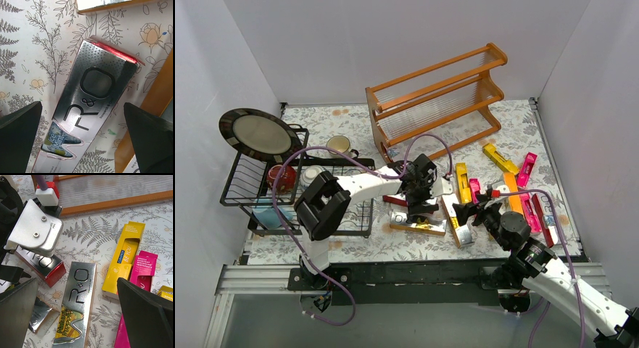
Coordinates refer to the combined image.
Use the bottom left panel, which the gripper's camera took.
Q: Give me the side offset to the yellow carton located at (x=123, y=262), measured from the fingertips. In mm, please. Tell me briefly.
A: 84 mm right, more or less.
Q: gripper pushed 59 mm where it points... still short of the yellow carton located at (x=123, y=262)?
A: yes
